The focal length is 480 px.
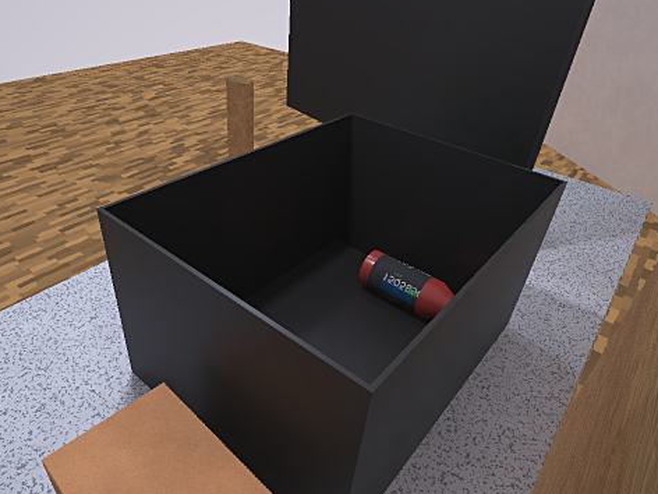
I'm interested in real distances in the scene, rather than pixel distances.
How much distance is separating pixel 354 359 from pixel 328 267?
190 millimetres

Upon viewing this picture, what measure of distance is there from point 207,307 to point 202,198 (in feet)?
0.62

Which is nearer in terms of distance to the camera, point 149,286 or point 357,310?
point 149,286

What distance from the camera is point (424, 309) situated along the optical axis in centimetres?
63.8

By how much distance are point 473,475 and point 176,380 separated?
0.31 metres

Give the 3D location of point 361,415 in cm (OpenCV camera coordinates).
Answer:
(2.0, 10.5, 29.6)

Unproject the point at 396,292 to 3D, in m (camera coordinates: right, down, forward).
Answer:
(0.091, 0.063, 0.657)

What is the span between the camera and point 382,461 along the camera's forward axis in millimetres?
388

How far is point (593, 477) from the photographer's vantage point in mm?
616

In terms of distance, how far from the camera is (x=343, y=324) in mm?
641

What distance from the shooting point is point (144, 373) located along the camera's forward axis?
1.698 ft

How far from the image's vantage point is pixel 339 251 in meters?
0.78

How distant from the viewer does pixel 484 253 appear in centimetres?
65.1

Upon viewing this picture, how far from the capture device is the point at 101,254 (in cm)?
225.1

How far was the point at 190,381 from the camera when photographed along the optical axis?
445mm

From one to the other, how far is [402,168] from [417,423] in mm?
360

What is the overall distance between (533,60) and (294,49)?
21.40 inches

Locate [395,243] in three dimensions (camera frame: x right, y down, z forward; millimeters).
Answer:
(100, -4, 737)

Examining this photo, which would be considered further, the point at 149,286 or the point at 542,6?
the point at 542,6

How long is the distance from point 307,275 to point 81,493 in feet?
1.43
